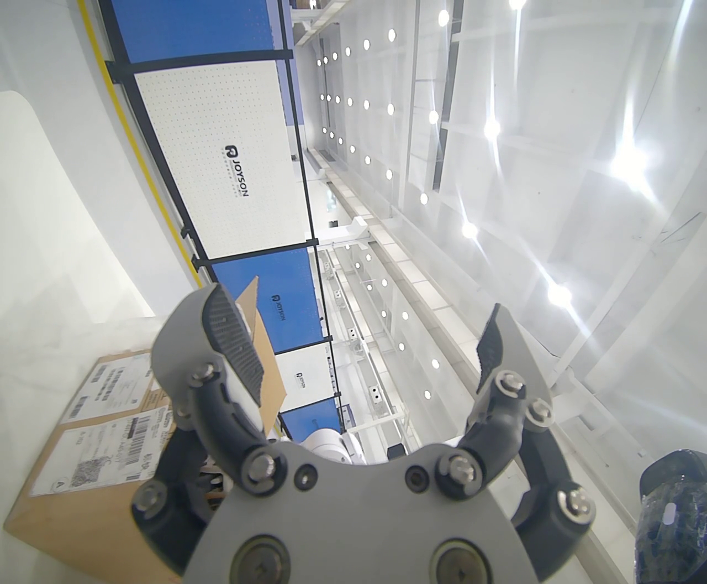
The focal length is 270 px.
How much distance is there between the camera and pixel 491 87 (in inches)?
177.99

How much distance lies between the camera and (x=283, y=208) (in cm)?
241.6

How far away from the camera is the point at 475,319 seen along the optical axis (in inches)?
246.04

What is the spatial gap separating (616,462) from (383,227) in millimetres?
7931

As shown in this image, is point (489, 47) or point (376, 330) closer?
point (489, 47)

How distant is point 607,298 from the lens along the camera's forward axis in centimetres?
351.1

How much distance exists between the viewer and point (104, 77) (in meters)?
1.436

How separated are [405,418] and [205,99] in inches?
272.70

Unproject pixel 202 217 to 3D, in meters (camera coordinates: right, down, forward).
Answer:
(-1.372, -0.652, 2.252)

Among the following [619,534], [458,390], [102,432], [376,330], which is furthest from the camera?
[376,330]

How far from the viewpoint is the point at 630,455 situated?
344.5 cm

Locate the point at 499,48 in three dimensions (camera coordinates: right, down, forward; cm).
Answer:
(234.3, -414.4, 415.9)

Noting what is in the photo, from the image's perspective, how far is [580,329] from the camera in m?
4.099

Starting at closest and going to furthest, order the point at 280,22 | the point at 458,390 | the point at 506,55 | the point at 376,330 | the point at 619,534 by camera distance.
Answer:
the point at 280,22, the point at 619,534, the point at 506,55, the point at 458,390, the point at 376,330

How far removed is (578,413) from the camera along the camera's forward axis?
4.223 metres

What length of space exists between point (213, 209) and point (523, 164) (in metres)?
4.802

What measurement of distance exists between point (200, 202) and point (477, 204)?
518.3 cm

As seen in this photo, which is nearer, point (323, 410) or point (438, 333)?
point (323, 410)

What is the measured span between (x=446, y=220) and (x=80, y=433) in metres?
6.967

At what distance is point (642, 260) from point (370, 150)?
7777 millimetres

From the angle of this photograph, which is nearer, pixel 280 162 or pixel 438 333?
pixel 280 162

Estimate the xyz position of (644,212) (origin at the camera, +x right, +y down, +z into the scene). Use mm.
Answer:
(3573, -1002, 3020)

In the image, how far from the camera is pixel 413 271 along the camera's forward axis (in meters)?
7.827
